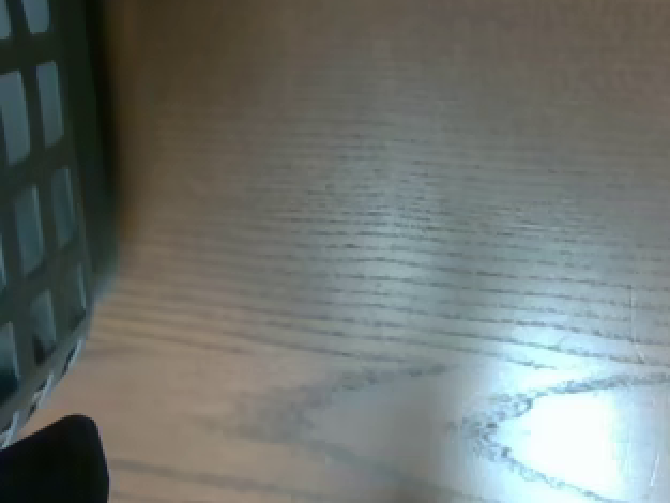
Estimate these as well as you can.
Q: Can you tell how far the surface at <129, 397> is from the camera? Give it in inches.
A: ~13.8 in
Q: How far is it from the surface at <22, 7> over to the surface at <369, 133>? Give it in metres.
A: ~0.124 m
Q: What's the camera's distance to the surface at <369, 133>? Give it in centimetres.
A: ~27.4 cm
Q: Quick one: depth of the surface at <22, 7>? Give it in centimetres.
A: ~22.2 cm
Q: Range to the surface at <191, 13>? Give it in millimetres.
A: ~274 mm
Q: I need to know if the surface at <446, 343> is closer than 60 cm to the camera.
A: yes
